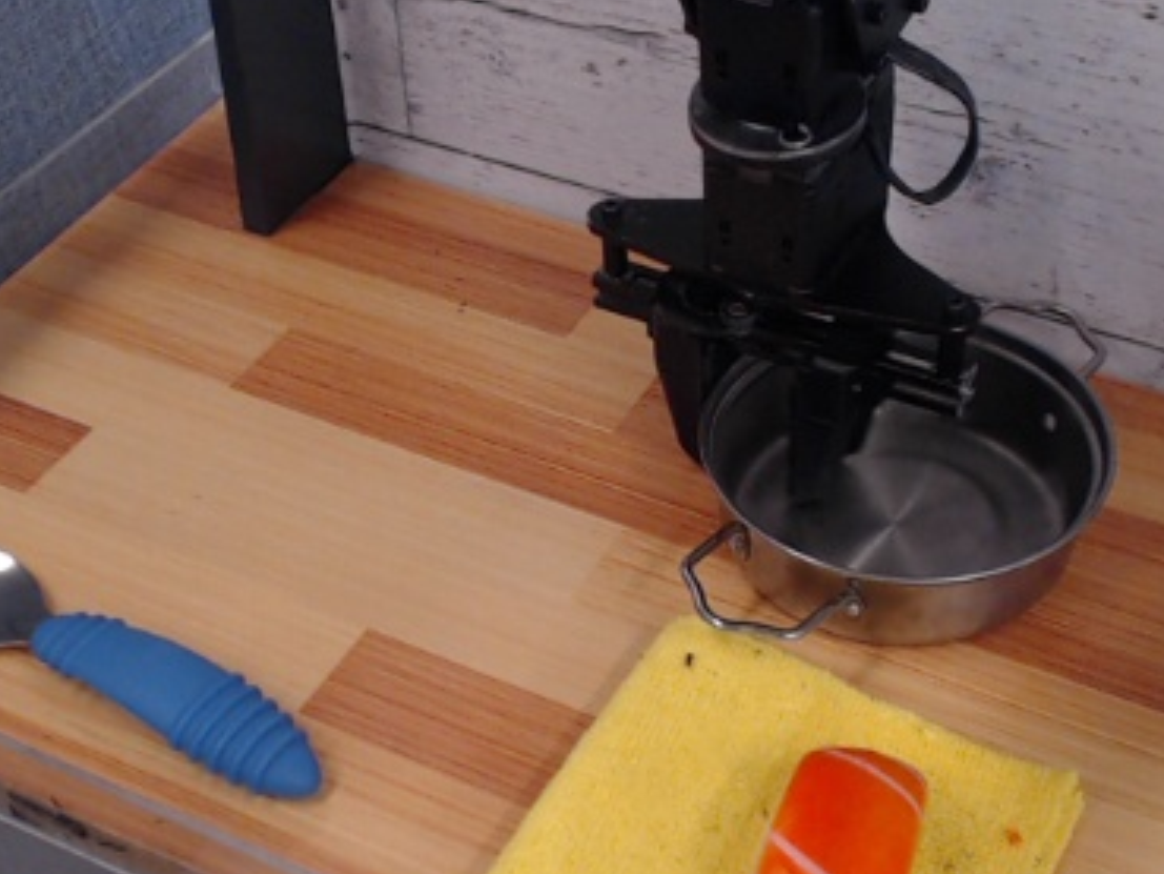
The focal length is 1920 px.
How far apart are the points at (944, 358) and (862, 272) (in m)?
0.029
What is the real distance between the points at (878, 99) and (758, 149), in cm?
4.7
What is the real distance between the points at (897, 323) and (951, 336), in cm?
1.3
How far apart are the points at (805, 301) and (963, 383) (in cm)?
4.5
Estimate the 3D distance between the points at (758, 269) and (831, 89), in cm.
5.0
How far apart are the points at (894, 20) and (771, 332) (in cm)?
8.5
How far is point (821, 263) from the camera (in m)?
0.455
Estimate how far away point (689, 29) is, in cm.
43.0
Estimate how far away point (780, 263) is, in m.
0.451
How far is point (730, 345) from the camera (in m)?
0.488
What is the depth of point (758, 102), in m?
0.423
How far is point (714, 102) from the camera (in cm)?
42.8
